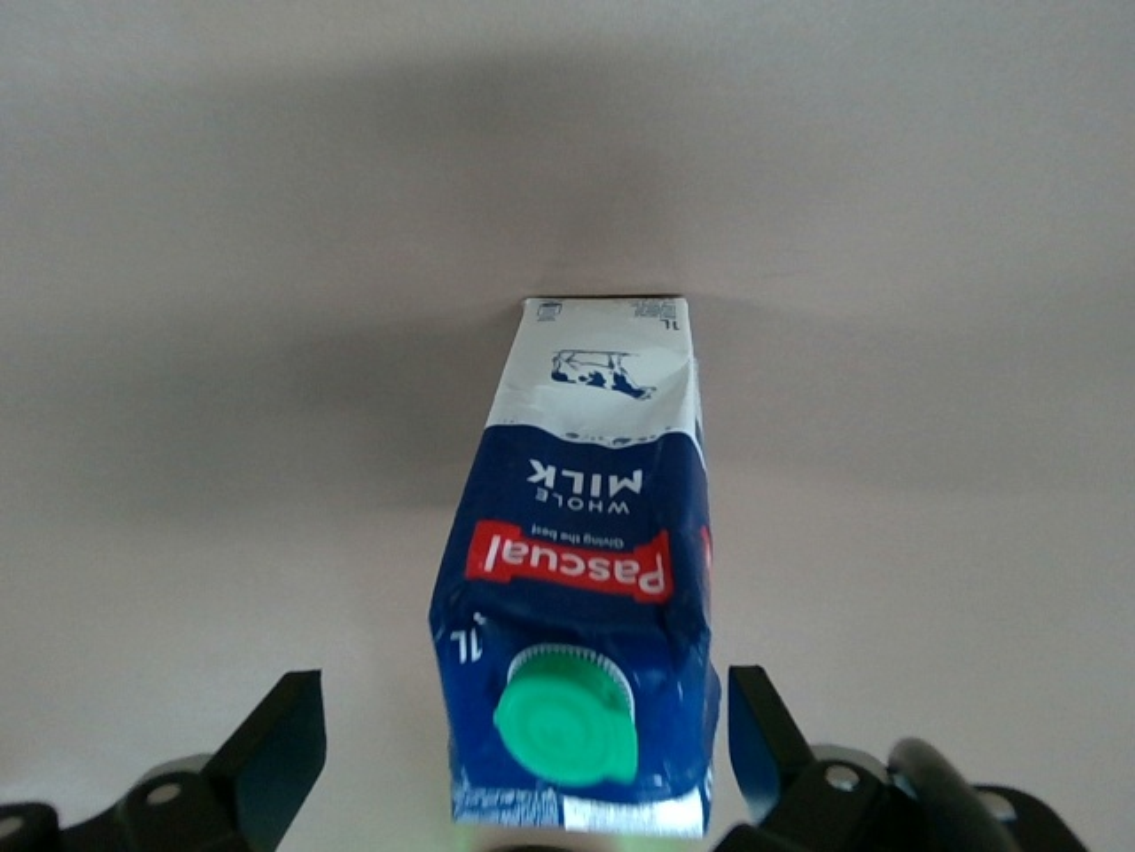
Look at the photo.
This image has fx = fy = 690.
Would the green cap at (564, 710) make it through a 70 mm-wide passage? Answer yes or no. Yes.
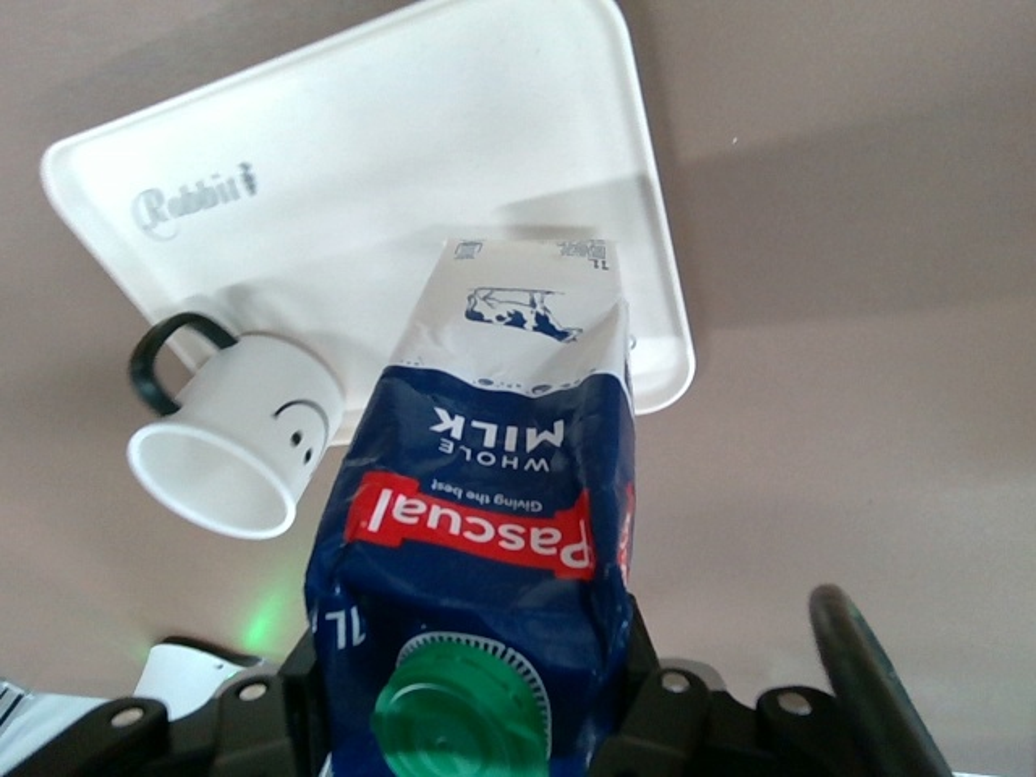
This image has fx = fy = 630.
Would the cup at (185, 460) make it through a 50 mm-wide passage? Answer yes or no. No.
